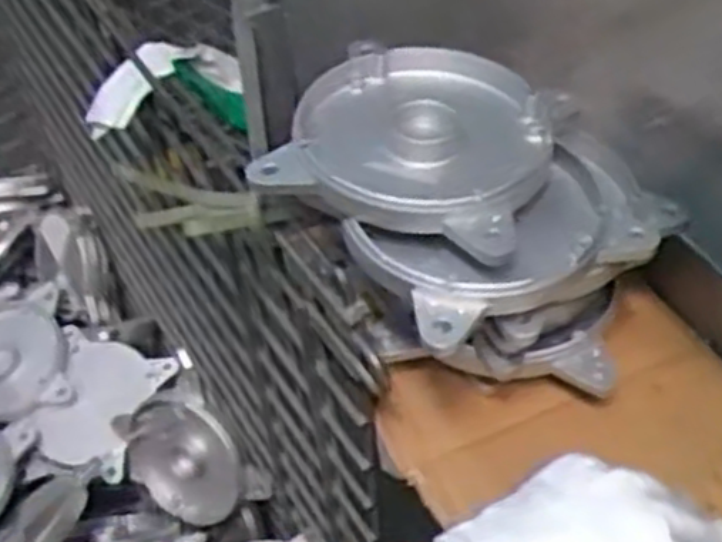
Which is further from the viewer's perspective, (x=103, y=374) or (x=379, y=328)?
(x=103, y=374)

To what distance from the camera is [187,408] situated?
954 millimetres

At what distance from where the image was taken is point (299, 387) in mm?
692

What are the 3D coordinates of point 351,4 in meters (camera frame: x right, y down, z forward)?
(-0.006, -0.165, 0.616)

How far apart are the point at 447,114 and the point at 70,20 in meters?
0.82

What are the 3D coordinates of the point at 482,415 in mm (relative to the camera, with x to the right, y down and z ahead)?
(71, 85, 577)

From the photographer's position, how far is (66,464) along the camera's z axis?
1021 mm

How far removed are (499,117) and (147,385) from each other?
0.61 metres

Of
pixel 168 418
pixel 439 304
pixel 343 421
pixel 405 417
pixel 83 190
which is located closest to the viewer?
pixel 439 304

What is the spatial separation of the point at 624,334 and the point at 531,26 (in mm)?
239

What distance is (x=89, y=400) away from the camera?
1.05m

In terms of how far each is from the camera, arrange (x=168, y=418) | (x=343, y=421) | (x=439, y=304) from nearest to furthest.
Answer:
(x=439, y=304) < (x=343, y=421) < (x=168, y=418)

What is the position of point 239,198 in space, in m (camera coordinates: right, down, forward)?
(-0.067, -0.040, 0.551)

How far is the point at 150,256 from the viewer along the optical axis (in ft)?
3.14

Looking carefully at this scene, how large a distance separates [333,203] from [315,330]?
0.10m

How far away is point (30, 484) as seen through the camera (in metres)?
1.02

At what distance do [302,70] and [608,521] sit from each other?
332 millimetres

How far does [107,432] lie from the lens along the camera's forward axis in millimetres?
1023

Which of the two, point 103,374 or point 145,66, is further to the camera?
point 103,374

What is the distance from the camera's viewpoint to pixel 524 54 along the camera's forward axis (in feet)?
2.40

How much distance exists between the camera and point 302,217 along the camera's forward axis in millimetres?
562

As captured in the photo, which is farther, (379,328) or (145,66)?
(145,66)

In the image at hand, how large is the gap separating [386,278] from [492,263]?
2.10 inches
